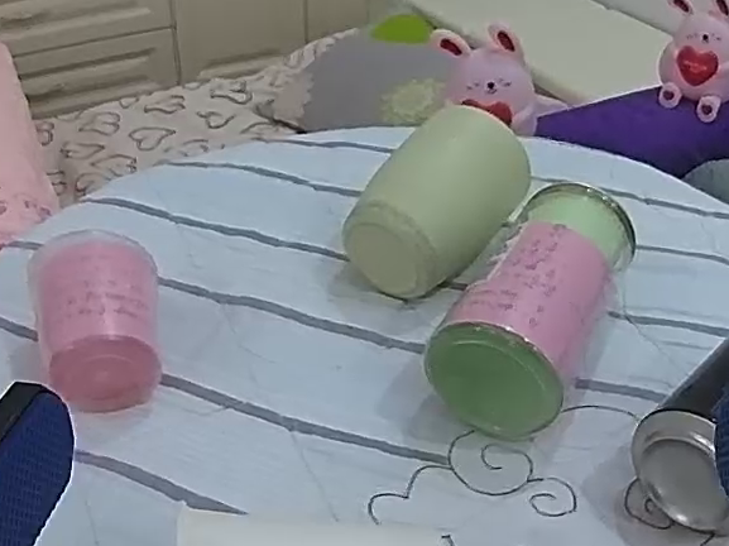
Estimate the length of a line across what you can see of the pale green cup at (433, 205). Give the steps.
True span ≈ 12.0 cm
Edges: (370, 285), (500, 123)
Span in pixels = √((500 - 370)² + (285 - 123)²) = 208 px
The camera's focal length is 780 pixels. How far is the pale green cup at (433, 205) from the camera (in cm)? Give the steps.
Depth = focal length · true span / span in pixels = 780 · 12.0 / 208 = 45.0 cm
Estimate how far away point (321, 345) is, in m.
0.391
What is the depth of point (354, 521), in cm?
29.7
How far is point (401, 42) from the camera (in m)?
1.483
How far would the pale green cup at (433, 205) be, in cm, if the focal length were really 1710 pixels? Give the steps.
Depth = focal length · true span / span in pixels = 1710 · 12.0 / 208 = 98.7 cm
